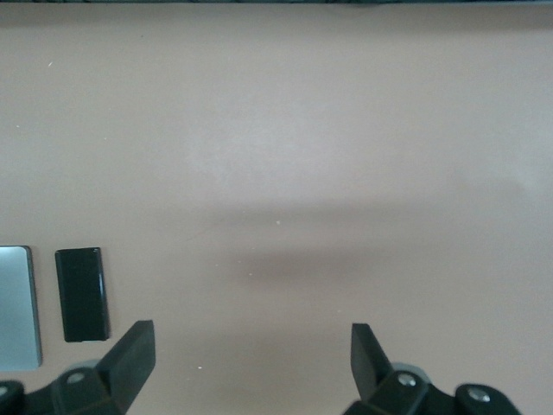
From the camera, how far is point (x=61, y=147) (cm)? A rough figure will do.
53 centimeters.
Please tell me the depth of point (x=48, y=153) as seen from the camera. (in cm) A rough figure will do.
53 centimeters.
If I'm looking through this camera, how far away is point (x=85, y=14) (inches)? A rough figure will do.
20 inches.
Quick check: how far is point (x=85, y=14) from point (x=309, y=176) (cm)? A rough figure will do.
43 centimeters.
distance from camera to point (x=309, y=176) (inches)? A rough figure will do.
21 inches.
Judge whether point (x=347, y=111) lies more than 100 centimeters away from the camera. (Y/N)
N.
